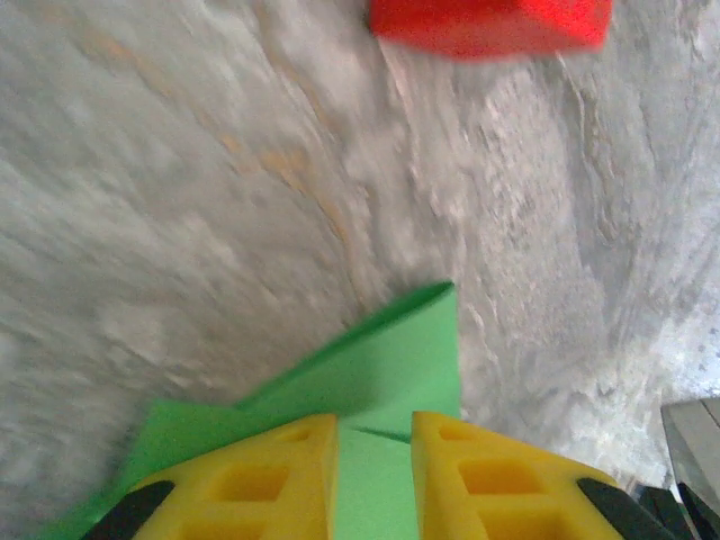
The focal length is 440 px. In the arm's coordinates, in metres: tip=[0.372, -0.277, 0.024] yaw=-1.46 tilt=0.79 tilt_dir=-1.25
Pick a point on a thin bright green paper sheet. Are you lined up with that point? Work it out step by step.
Thin bright green paper sheet: at (390, 368)
Going straight down, the gripper lands at: (356, 426)
Gap right in the image ~ 0.010 m
Gap up in the image ~ 0.011 m
Image right, in the arm's axes = (cos(yaw), sin(yaw)) = (cos(-1.46), sin(-1.46)) = (0.111, -0.994)
Image up, in the arm's axes = (-sin(yaw), cos(yaw)) = (0.994, 0.111)
Move = gap right * image right + gap up * image up = 0.010 * (0.111, -0.994) + 0.011 * (0.994, 0.111) = (0.012, -0.009) m
New position = tip + move = (0.372, -0.277) + (0.012, -0.009) = (0.384, -0.286) m
Length of the move = sqrt(0.012**2 + (-0.009)**2) = 0.015 m
Lined up (within 0.02 m)? 0.015 < 0.02, so yes
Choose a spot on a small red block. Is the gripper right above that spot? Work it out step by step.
Small red block: at (458, 28)
Going straight down, the gripper lands at: (356, 426)
Gap right in the image ~ 0.009 m
Gap up in the image ~ 0.077 m
Image right, in the arm's axes = (cos(yaw), sin(yaw)) = (cos(-1.46), sin(-1.46)) = (0.111, -0.994)
Image up, in the arm's axes = (-sin(yaw), cos(yaw)) = (0.994, 0.111)
Move = gap right * image right + gap up * image up = 0.009 * (0.111, -0.994) + 0.077 * (0.994, 0.111) = (0.078, 0.000) m
New position = tip + move = (0.372, -0.277) + (0.078, 0.000) = (0.450, -0.277) m
Length of the move = sqrt(0.078**2 + 0.000**2) = 0.078 m
Lined up (within 0.02 m)? 0.078 >= 0.02, so no
